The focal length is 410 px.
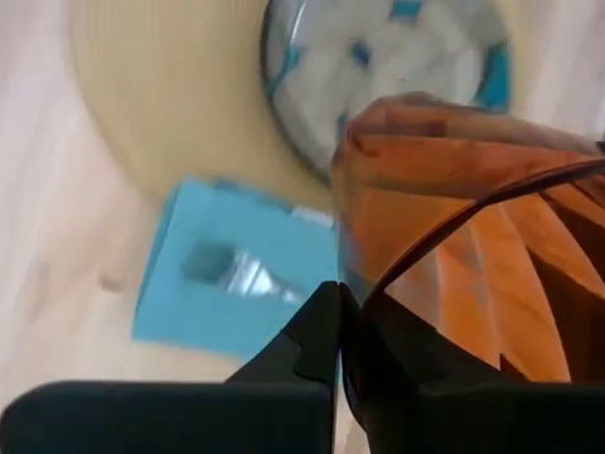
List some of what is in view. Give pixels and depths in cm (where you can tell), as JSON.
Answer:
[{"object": "light-blue cloth napkin", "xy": [184, 309], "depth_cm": 28.0}, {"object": "round tan woven mat", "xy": [172, 93], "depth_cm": 28.7}, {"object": "greenish patterned plate", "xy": [385, 57], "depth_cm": 32.2}, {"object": "faceted translucent orange cup", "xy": [493, 240]}]

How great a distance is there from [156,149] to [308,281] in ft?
0.473

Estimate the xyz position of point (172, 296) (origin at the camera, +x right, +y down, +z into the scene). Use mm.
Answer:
(-88, 47, 277)

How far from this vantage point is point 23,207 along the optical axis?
0.265 m

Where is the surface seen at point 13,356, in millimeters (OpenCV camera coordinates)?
(-190, 85, 266)

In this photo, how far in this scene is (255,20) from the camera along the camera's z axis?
302mm

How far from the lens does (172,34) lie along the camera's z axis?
286 millimetres

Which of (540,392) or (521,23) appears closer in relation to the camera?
(540,392)

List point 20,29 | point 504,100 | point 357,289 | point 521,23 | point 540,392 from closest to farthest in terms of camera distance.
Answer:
point 540,392
point 357,289
point 20,29
point 504,100
point 521,23

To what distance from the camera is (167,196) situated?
28.8cm

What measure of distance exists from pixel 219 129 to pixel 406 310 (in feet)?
0.798

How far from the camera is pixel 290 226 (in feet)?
0.984

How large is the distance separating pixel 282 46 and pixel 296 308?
7.51 inches

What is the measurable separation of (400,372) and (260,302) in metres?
0.242

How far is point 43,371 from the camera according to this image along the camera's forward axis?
27.1 cm

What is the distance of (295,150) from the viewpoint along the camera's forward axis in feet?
1.028

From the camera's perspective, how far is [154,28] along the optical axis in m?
0.283
